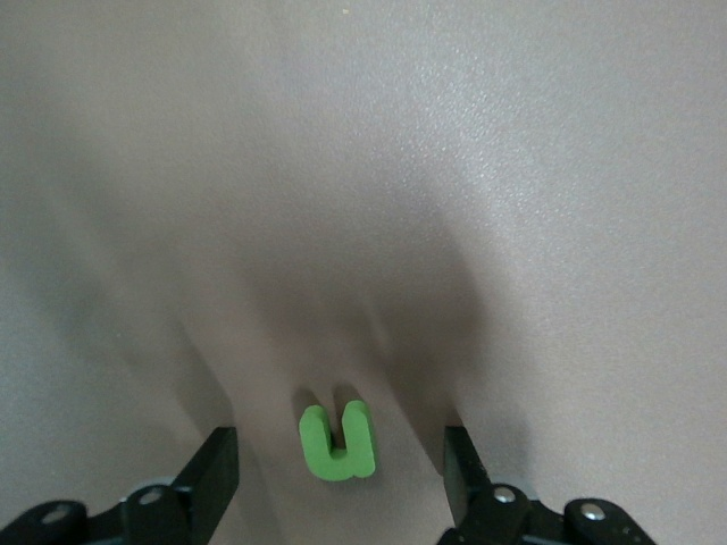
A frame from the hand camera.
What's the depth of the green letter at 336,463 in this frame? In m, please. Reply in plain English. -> The camera is separated from the green letter at 336,463 by 0.149 metres.
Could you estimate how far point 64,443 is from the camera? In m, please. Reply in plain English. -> Relative to the camera, point 64,443 sits at a depth of 0.162 metres.
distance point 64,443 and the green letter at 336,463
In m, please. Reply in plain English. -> The green letter at 336,463 lies at a distance from point 64,443 of about 0.103 metres.
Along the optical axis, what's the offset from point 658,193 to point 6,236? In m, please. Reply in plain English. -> Point 6,236 is farther from the camera than point 658,193 by 0.020 metres.
